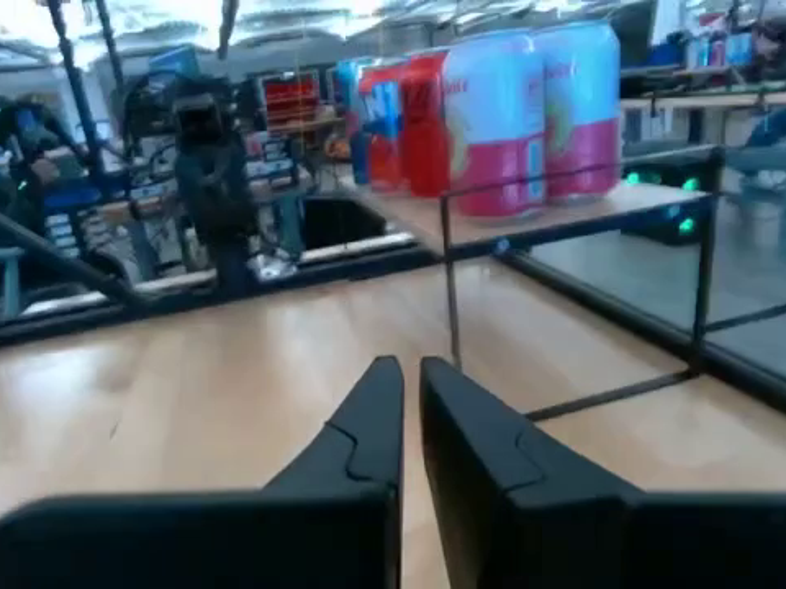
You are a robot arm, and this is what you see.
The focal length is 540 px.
How wide does the hand have to open to take the can @ x=495, y=66 (centimeters)? Leave out the unit.
=> 6.2
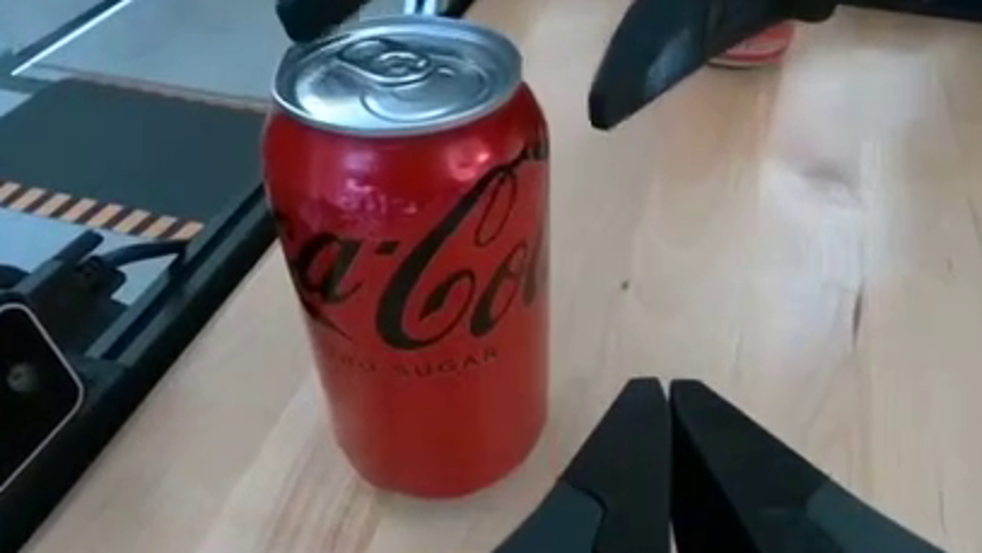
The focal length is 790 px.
How wide does the hand have to open to take the red cola can @ x=406, y=131 (centimeters)? Leave out the unit.
=> 5.9
